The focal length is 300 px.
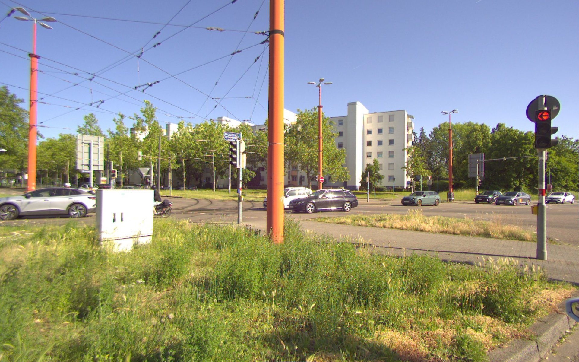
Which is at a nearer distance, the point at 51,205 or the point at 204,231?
the point at 204,231

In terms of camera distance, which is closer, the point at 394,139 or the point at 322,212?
the point at 322,212

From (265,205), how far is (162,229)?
372 centimetres

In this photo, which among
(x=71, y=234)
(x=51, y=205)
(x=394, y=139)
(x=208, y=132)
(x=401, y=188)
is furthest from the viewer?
(x=394, y=139)

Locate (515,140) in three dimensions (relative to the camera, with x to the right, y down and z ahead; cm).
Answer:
(4358, -792, 5779)

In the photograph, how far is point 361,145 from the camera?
73.7 meters

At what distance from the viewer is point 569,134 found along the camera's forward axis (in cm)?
6940

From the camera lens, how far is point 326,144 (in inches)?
2142

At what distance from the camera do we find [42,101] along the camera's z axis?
20.5 metres

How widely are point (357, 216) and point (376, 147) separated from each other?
62041 mm

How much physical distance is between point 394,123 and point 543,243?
6637 centimetres

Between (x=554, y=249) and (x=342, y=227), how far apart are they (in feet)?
19.5

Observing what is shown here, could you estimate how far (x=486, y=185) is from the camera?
191ft

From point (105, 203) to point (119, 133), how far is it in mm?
51282

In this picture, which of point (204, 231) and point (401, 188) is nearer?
point (204, 231)

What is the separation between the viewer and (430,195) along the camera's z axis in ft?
96.8

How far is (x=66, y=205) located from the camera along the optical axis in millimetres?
15664

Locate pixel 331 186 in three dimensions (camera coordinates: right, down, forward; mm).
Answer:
(9837, 826, 73379)

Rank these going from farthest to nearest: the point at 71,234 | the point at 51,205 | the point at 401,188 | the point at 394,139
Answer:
the point at 394,139, the point at 401,188, the point at 51,205, the point at 71,234

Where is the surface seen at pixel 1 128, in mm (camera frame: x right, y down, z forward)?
(-52963, -9629, 54265)

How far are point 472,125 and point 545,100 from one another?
81.0 m

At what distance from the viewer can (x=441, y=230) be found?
1052cm

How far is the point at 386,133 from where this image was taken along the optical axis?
71.1 m
